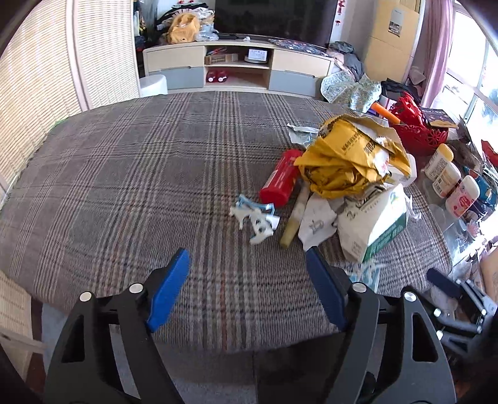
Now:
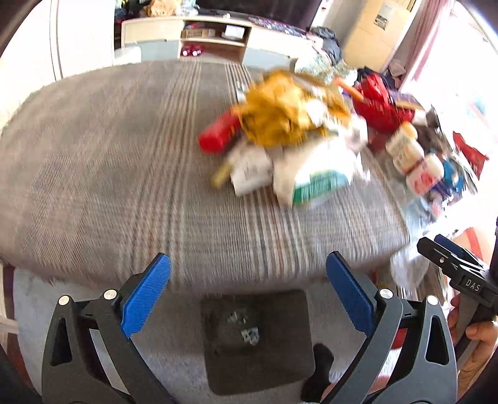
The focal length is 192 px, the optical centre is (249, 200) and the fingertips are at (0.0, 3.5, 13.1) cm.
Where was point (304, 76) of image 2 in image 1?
[364, 122]
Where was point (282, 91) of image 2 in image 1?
[346, 143]
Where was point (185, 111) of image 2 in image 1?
[236, 155]
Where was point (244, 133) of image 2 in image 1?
[305, 183]
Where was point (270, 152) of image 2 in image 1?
[331, 201]
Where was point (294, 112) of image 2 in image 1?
[362, 165]
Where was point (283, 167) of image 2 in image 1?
[350, 222]
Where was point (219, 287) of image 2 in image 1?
[292, 342]
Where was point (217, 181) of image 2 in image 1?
[286, 242]
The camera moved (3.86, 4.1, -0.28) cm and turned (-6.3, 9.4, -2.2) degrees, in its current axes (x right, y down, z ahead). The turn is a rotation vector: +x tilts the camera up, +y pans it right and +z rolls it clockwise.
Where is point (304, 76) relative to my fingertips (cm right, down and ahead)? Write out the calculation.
Match in image 1: (364, 122)
Lens distortion: too large to triangulate
Depth ≈ 17.9 cm
Right of the camera ≈ 6.2 cm
Down from the camera ≈ -14.1 cm
From the fingertips = (right, down, depth) − fingertips = (6.2, -14.1, 17.9) − (0.0, 3.5, 13.1) = (6.2, -17.6, 4.8) cm
Would closing now pinch that exact spot? no
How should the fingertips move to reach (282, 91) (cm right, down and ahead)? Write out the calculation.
Match in image 1: (346, 143)
Lens distortion: too large to triangulate
Depth ≈ 16.8 cm
Right of the camera ≈ 3.2 cm
Down from the camera ≈ -10.9 cm
From the fingertips = (right, down, depth) − fingertips = (3.2, -10.9, 16.8) − (0.0, 3.5, 13.1) = (3.2, -14.4, 3.7) cm
Would closing now pinch that exact spot? no
